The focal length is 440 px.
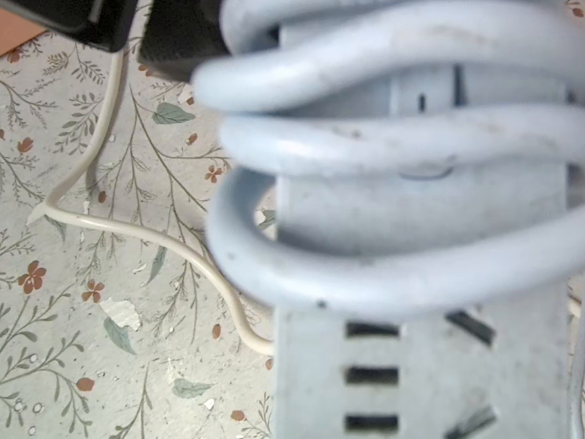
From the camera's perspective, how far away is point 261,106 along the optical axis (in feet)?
0.216

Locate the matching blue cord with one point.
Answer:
(408, 128)

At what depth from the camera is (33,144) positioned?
0.401 metres

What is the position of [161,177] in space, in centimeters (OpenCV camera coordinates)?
(-8.7, -2.8, 35.5)

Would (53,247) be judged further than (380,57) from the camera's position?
Yes

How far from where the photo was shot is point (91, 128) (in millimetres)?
389

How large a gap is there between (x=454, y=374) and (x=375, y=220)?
23 mm

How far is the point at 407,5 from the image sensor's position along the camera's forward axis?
0.058m

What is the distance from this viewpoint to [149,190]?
355mm

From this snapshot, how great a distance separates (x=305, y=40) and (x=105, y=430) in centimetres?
30.6

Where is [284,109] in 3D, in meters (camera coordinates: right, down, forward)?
(0.000, -0.015, 0.066)

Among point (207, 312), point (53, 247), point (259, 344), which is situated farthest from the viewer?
point (53, 247)

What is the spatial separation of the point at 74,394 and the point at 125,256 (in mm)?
84

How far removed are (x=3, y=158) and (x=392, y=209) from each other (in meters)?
0.409

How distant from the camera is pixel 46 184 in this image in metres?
0.385

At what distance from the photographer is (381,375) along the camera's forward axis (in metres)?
0.063

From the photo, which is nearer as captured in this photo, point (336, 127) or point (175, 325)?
point (336, 127)

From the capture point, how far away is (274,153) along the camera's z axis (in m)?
0.064
